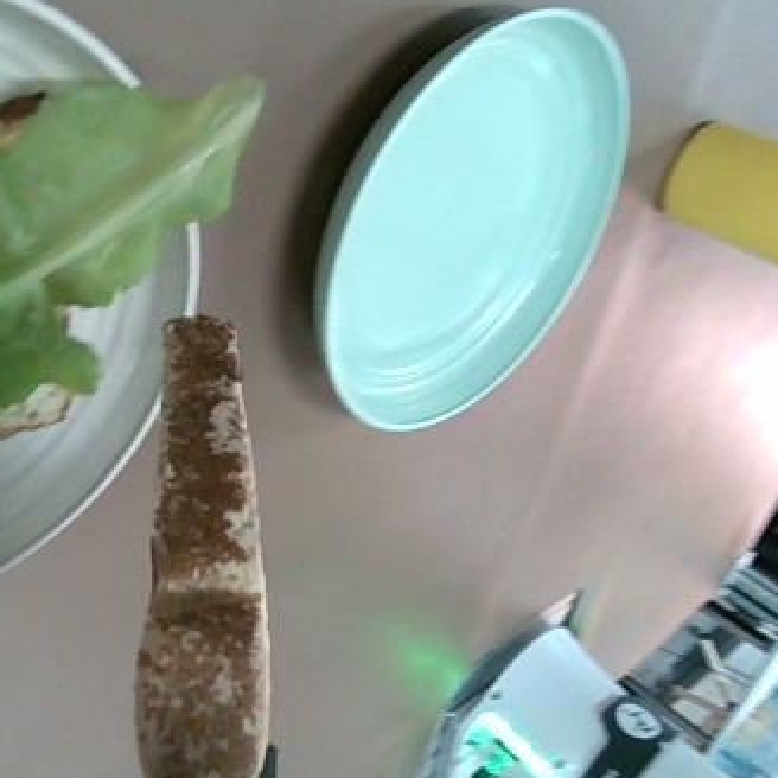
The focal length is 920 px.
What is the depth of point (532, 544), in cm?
73.7
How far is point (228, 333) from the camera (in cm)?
17.4
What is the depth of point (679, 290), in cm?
66.2
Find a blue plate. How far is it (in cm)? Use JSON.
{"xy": [480, 190], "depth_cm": 43.1}
